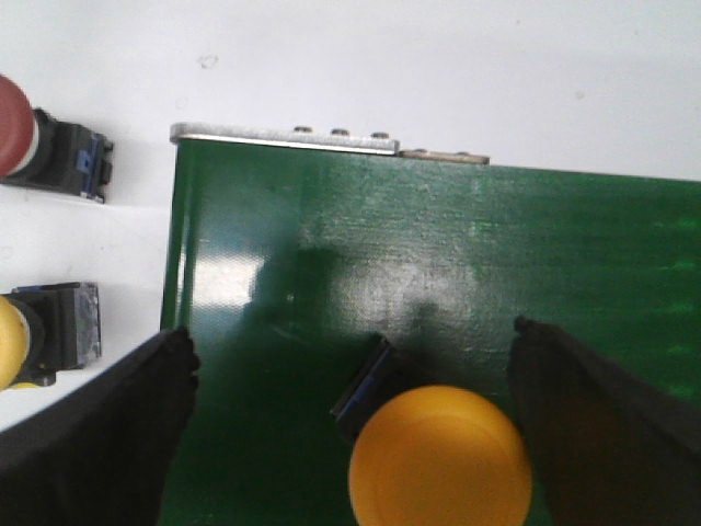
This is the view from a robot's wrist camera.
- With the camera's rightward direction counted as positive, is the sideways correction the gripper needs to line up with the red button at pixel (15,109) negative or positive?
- Negative
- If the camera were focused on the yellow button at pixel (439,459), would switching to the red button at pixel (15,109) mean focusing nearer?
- No
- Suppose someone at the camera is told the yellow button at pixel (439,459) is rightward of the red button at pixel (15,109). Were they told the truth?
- Yes
